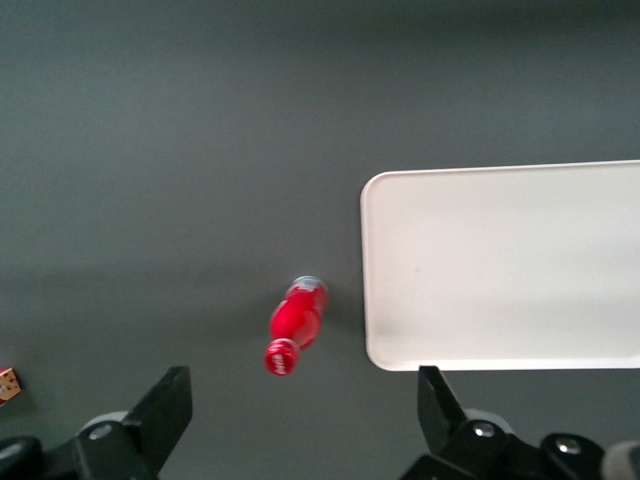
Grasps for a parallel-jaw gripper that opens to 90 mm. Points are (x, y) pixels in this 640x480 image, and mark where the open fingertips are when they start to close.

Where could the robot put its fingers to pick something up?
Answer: [[263, 330], [312, 349]]

